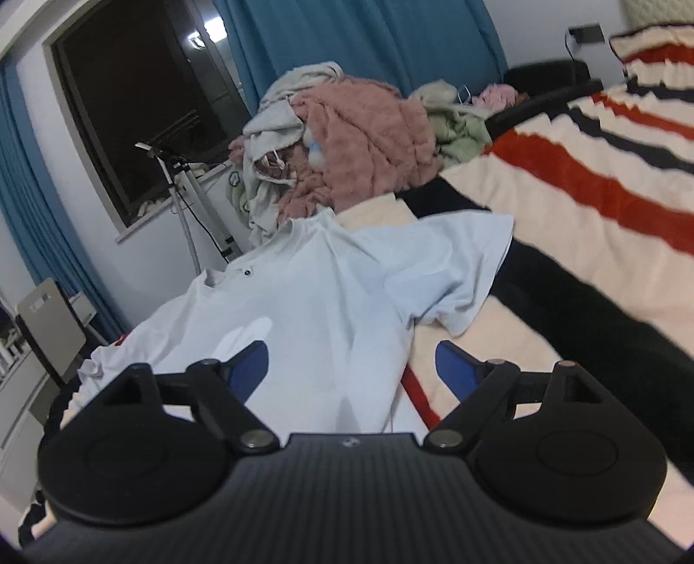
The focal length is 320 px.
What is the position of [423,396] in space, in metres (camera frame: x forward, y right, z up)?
(0.236, 0.056, -0.101)

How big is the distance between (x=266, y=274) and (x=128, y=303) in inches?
65.41

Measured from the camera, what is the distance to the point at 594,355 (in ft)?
0.631

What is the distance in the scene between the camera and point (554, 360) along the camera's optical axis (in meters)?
0.211

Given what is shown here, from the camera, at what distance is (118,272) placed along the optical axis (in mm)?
1534

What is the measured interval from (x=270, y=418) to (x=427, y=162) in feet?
3.266

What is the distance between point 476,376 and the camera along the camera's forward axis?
0.316 feet

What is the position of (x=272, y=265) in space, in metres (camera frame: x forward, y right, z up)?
(0.510, -0.130, 0.005)

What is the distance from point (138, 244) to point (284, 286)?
5.095ft

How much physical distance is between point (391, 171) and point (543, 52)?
122.1 cm

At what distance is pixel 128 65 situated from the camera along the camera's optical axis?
1.219 metres

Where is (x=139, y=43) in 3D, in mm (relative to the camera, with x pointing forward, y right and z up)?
(1182, -1214, 1284)

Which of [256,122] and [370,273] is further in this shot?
[256,122]

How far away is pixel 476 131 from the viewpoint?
105.0cm

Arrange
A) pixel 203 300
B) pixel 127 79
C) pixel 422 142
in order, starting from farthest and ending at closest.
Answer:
pixel 127 79, pixel 422 142, pixel 203 300

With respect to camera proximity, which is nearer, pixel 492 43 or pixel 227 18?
pixel 227 18

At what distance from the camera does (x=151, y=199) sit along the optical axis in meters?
1.538

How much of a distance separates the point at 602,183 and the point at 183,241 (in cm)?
175.0

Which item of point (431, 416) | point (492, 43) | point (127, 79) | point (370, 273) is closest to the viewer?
point (431, 416)

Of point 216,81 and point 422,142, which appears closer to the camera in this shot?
point 422,142

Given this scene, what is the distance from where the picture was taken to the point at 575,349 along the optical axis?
0.207 meters

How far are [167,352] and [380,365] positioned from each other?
367mm

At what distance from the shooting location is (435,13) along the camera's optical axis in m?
1.321
